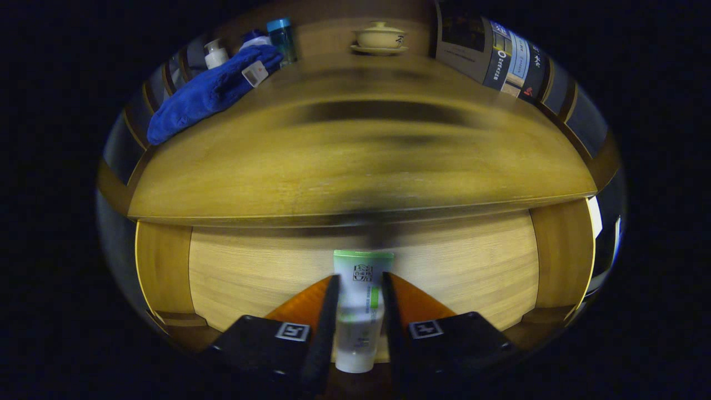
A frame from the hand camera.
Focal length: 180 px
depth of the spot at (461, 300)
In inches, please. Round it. 6
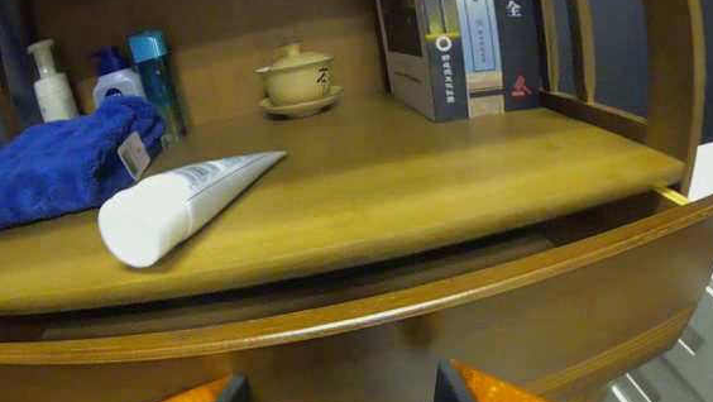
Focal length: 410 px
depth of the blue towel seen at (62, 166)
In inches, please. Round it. 10
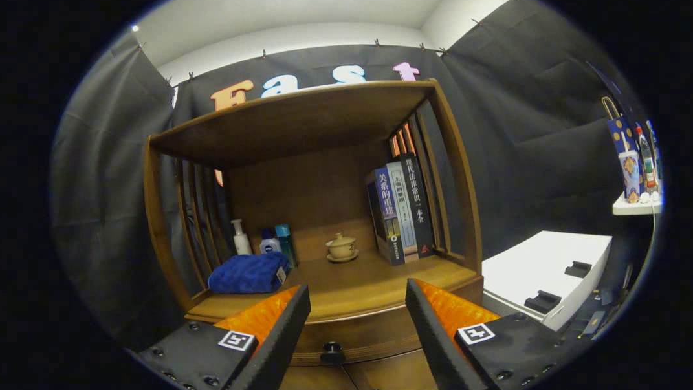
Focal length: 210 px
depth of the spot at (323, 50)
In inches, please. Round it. 45
